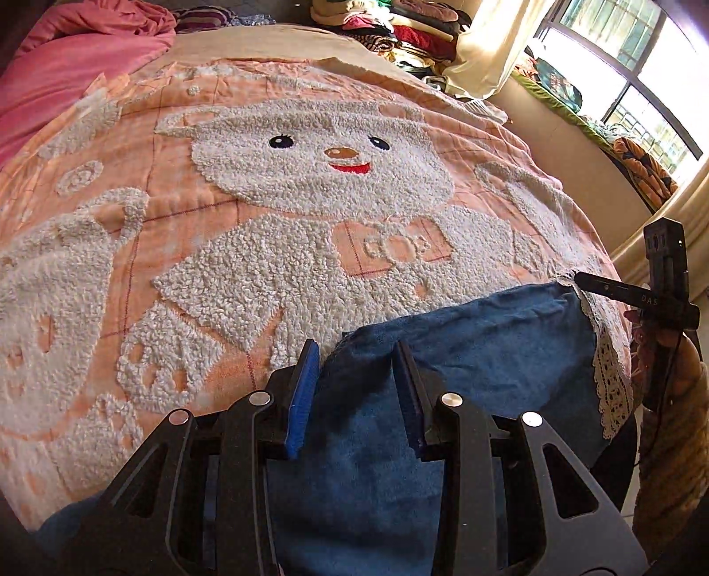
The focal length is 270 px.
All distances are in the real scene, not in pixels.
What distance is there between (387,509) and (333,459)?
37 millimetres

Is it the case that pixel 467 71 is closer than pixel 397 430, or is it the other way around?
pixel 397 430

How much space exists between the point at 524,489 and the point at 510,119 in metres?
2.113

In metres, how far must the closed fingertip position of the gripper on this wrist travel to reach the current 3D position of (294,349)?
0.028

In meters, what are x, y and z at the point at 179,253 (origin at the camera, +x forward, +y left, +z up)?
(0.131, 0.097, 0.017)

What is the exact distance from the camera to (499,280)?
0.205m

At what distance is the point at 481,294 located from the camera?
187 millimetres

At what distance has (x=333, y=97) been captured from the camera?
324mm

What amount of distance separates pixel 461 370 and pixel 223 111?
33.2cm

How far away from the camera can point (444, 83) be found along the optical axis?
1.337 meters

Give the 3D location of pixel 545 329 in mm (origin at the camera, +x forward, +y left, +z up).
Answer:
(183, -159, -38)

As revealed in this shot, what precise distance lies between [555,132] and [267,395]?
204.3cm

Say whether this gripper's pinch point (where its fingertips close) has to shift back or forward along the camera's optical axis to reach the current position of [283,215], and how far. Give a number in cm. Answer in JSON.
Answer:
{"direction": "forward", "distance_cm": 3.9}

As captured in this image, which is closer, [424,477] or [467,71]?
[424,477]

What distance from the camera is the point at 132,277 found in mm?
114

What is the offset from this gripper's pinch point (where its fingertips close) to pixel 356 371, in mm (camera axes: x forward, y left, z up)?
(-5, -2, -7)

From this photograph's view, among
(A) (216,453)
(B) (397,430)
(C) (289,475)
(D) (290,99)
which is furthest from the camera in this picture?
(D) (290,99)

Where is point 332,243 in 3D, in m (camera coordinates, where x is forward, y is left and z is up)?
(0.169, 0.013, 0.025)

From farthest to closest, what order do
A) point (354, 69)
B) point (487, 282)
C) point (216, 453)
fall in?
point (354, 69)
point (487, 282)
point (216, 453)

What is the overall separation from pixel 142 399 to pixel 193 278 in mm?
70

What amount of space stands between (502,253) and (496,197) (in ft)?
0.351

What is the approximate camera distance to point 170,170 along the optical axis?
0.561 ft

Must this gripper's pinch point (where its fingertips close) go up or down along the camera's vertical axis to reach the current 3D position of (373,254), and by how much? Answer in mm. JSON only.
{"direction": "up", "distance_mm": 54}

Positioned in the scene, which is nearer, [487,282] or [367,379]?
[367,379]

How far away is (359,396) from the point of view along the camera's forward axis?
12.1cm

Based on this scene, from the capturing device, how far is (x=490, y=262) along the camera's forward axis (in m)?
0.214

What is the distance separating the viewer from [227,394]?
108 mm
